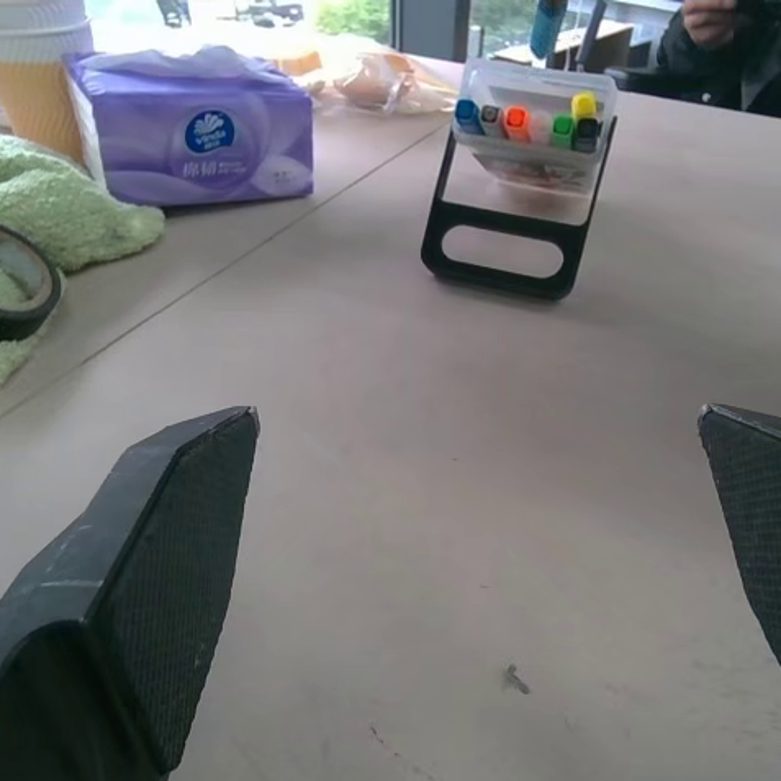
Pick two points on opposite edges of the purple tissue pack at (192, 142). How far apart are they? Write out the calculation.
Actual size ≈ 7.7 cm
Edge pixels: (187, 56), (197, 203)
Size in pixels = √((197 − 187)² + (203 − 56)²) = 147 px
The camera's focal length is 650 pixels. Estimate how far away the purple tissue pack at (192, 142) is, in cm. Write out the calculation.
Depth = focal length × actual size / size in pixels = 650 × 7.7 / 147 = 34.0 cm
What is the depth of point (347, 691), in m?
0.16
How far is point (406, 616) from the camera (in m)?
0.18
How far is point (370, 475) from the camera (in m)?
0.22
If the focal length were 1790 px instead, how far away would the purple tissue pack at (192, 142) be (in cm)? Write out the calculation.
Depth = focal length × actual size / size in pixels = 1790 × 7.7 / 147 = 93.8 cm
